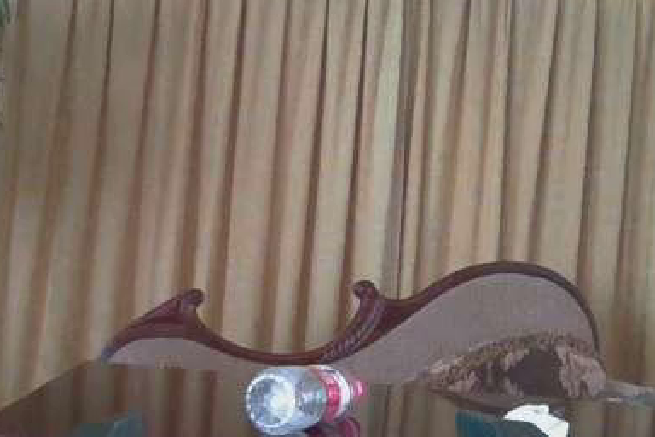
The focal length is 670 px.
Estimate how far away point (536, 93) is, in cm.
286.8
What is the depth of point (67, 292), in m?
2.718
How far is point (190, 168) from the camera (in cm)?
274.2
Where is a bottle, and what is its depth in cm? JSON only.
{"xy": [289, 400], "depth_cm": 62.2}
